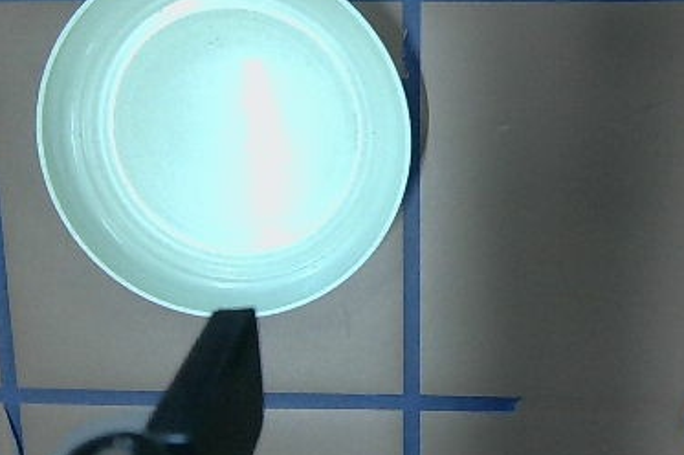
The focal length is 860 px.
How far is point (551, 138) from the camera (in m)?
0.470
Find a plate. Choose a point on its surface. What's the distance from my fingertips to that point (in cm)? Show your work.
Where the fingertips would meet: pixel (514, 333), depth ~ 15.9 cm
Plate: pixel (224, 118), depth ~ 46.8 cm
Forward = object depth - fingertip depth = 46.8 - 15.9 = 30.9 cm
Right of the fingertips ~ -13.6 cm
Down from the fingertips ~ -4.2 cm
Total distance = sqrt(forward**2 + right**2 + down**2) = sqrt(30.9**2 + (-13.6)**2 + (-4.2)**2) = 34.0 cm
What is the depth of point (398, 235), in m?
0.483
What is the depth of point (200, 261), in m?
0.479
